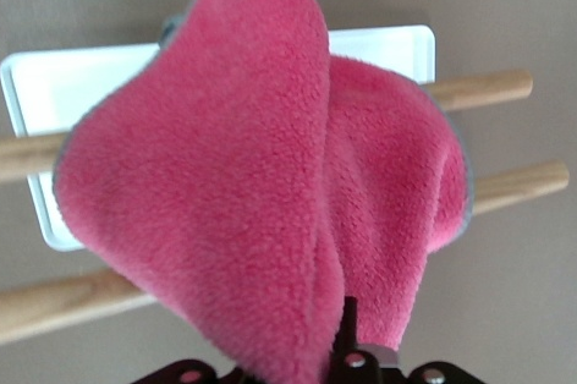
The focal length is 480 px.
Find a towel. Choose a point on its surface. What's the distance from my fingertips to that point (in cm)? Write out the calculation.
Where the fingertips would meet: at (327, 323), depth ≈ 16.4 cm
Towel: at (264, 179), depth ≈ 11.9 cm
Forward = object depth − fingertip depth = 11.9 − 16.4 = -4.5 cm
Right of the fingertips ≈ -1.3 cm
Down from the fingertips ≈ -5.4 cm
Distance = √(forward² + right² + down²) = √((-4.5)² + (-1.3)² + (-5.4)²) = 7.1 cm
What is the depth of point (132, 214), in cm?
11.8
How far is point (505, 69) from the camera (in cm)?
34.3
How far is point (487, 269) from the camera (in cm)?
38.5
